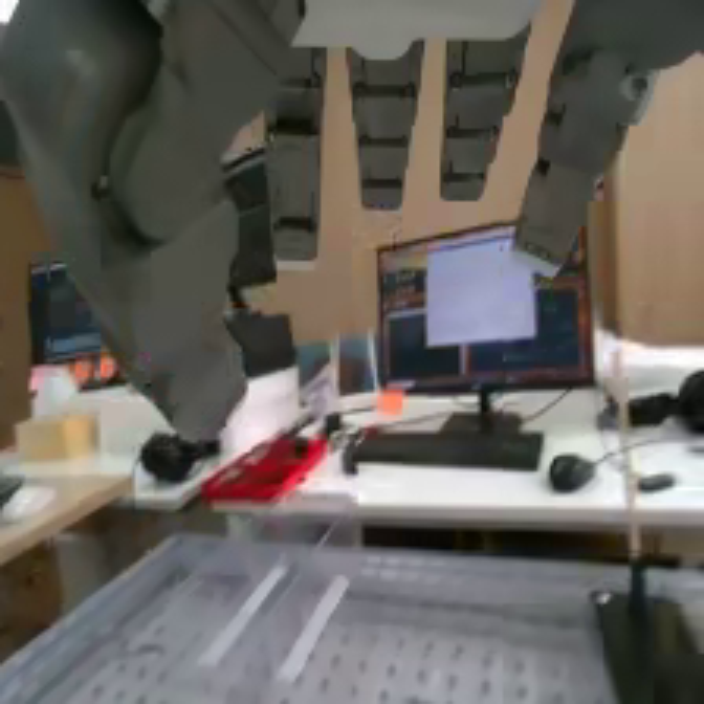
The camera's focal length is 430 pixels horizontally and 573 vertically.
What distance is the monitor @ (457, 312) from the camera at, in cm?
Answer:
About 111.3 centimetres.
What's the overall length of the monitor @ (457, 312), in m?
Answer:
About 0.511 metres.
